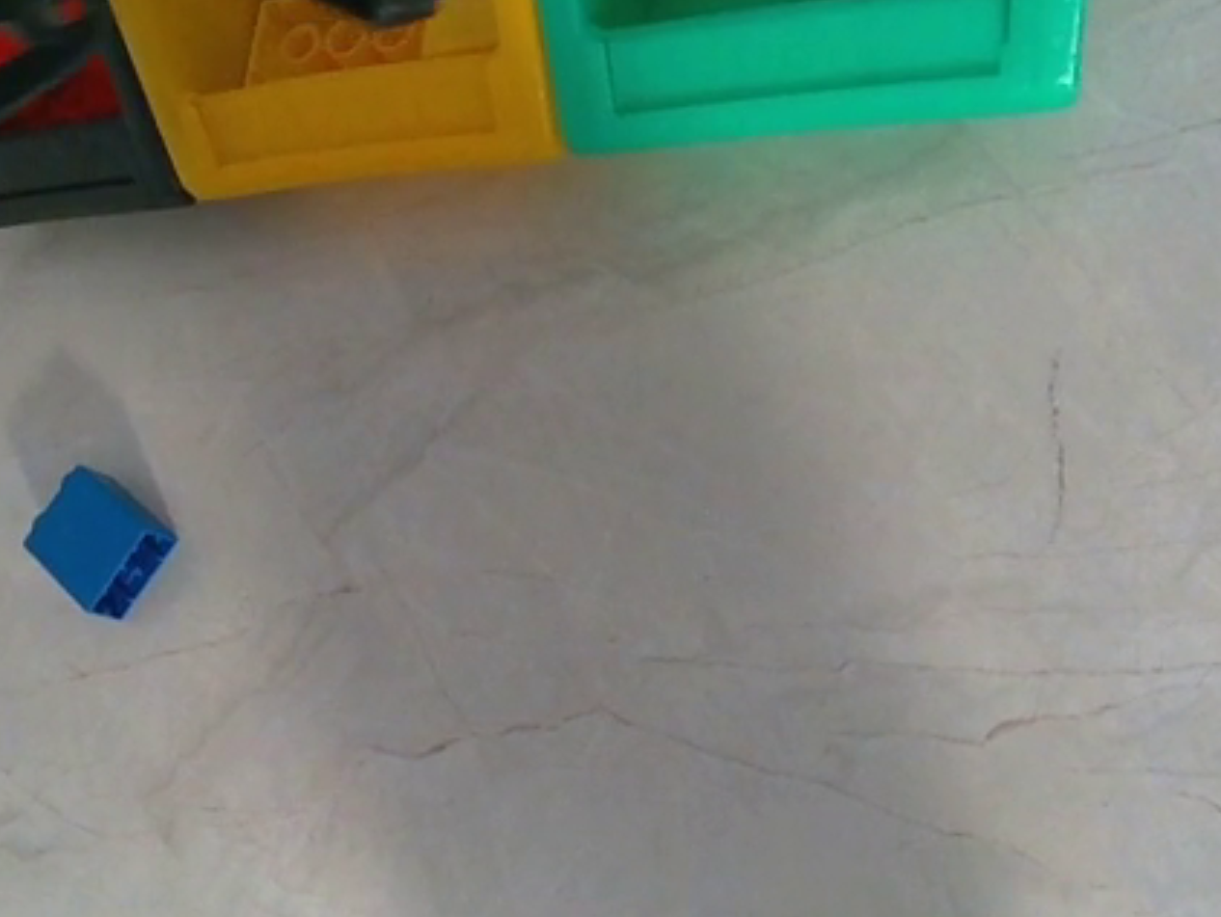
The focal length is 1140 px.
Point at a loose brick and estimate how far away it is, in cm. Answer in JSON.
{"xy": [99, 545], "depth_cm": 34.2}
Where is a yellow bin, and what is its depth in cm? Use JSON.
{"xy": [357, 105], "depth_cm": 30.7}
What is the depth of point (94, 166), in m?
0.352
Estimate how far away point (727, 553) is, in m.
0.283
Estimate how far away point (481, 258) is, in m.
0.332
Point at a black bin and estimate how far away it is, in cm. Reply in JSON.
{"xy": [7, 163], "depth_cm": 36.2}
